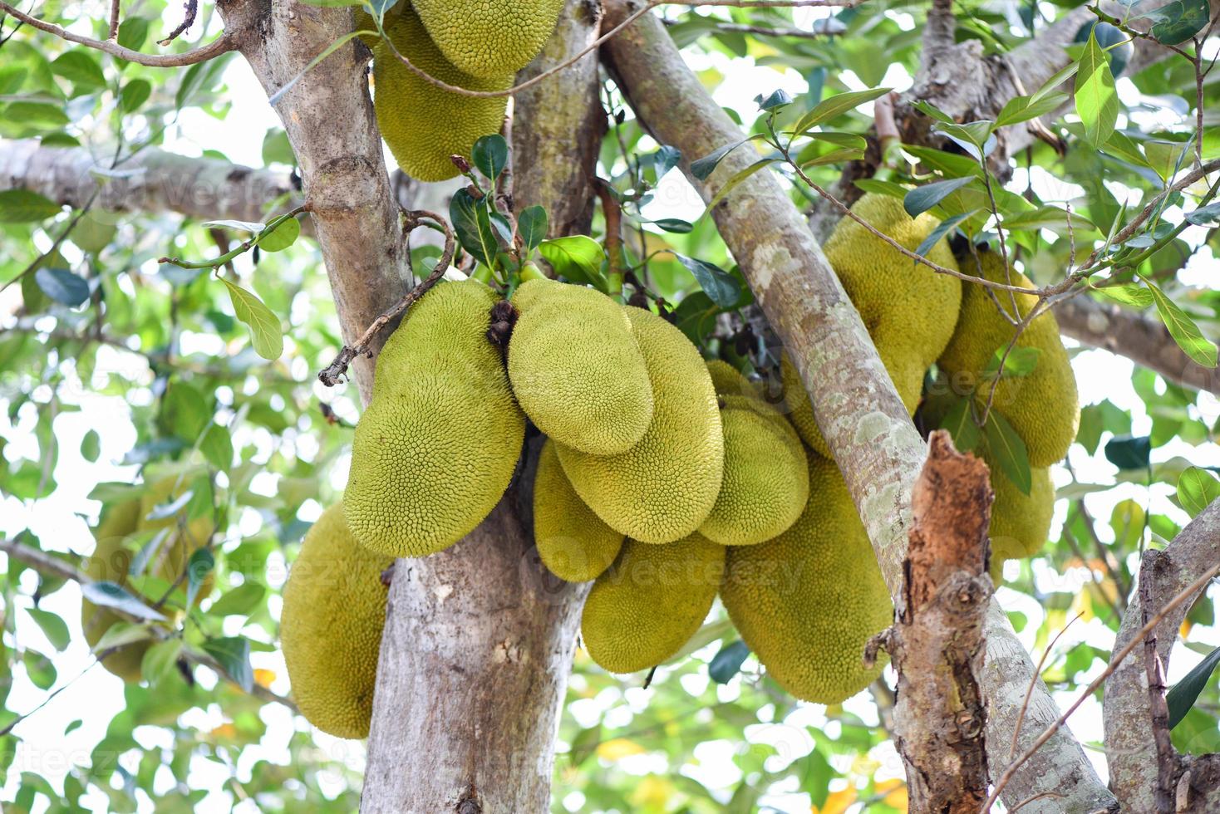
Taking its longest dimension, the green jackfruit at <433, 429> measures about 0.32 meters.
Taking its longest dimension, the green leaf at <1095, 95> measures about 0.14 meters.
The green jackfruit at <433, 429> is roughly 0.18 meters across.
